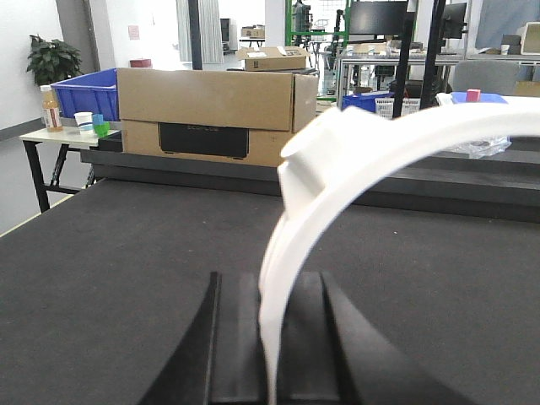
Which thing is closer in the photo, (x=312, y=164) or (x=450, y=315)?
(x=312, y=164)

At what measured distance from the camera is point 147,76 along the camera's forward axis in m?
1.019

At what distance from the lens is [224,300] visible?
0.319 feet

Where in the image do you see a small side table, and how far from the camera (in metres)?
(59,136), 1.675 metres

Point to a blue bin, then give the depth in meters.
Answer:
(85, 89), 1.717 meters

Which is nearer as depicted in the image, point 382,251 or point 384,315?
point 384,315

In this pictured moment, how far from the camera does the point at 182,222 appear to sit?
2.957ft

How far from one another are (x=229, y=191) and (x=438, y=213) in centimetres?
48.7

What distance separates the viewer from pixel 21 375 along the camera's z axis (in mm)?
531

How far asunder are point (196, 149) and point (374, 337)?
3.264ft

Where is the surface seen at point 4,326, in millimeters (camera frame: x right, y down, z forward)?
(-388, 201, 615)

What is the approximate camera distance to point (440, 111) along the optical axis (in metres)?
0.085

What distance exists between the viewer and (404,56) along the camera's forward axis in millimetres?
1687

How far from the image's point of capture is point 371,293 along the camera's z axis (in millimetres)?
670

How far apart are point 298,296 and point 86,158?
1.127 m

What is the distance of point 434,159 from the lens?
110.0 centimetres

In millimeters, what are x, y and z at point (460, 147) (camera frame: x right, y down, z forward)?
(494, -108, 1092)

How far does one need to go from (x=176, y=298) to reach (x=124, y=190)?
0.492 meters

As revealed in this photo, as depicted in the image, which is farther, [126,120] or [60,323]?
[126,120]
